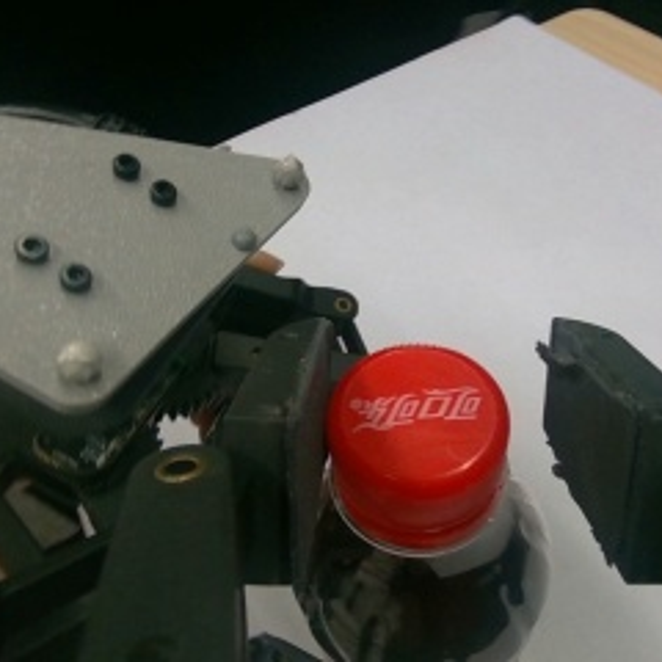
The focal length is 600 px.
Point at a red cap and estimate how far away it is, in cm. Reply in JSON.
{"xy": [420, 420], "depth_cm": 9.0}
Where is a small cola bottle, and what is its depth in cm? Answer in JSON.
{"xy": [426, 575], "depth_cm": 9.8}
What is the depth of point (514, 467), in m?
0.293
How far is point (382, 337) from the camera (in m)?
0.346
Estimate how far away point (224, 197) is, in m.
0.097
